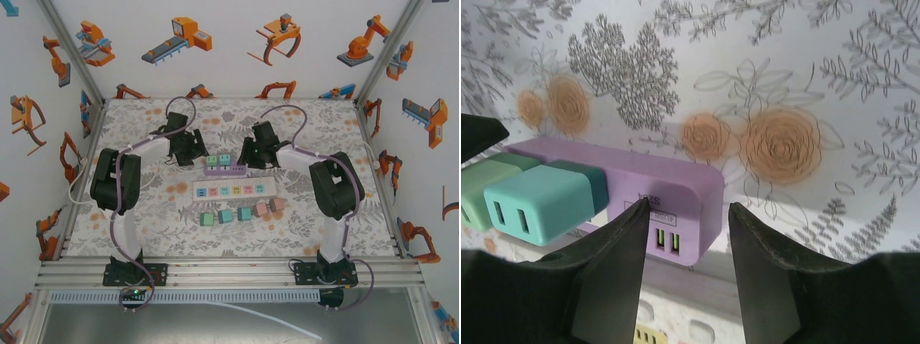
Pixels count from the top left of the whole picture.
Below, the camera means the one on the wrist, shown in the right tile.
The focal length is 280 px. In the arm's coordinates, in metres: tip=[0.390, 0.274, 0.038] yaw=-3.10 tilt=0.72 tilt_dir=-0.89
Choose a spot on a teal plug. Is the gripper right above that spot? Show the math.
Teal plug: pixel (540, 204)
Where the gripper would land: (688, 207)
Error right in the image: about -0.049 m
Error up in the image: about 0.011 m
Image right, in the arm's axes = (cos(yaw), sin(yaw)) = (cos(-3.10), sin(-3.10)) = (-0.999, -0.042)
Image up, in the arm's axes = (-sin(yaw), cos(yaw)) = (0.042, -0.999)
Move = error right * image right + error up * image up = -0.049 * (-0.999, -0.042) + 0.011 * (0.042, -0.999) = (0.049, -0.009) m
Target = tip + move = (0.390, 0.274) + (0.049, -0.009) = (0.439, 0.265) m
Distance to move = sqrt(0.049^2 + (-0.009)^2) = 0.050 m
Lined up (within 0.02 m)? 0.050 >= 0.02, so no
